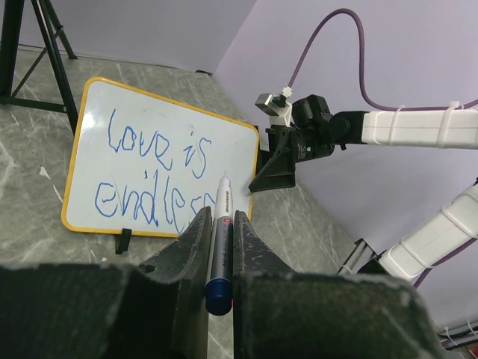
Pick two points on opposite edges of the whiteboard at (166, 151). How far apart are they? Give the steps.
True span ≈ 20.9 cm
Edge pixels: (152, 235), (175, 101)
Span in pixels = √((175 − 152)² + (235 − 101)²) = 136 px
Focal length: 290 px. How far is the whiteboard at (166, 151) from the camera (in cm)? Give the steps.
Depth = focal length × true span ÷ span in pixels = 290 × 20.9 ÷ 136 = 44.6 cm
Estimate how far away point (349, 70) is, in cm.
74.9
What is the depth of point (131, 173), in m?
0.422
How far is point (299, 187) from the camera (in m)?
0.827
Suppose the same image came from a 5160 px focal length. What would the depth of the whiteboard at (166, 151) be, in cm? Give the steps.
Depth = focal length × true span ÷ span in pixels = 5160 × 20.9 ÷ 136 = 793.0 cm
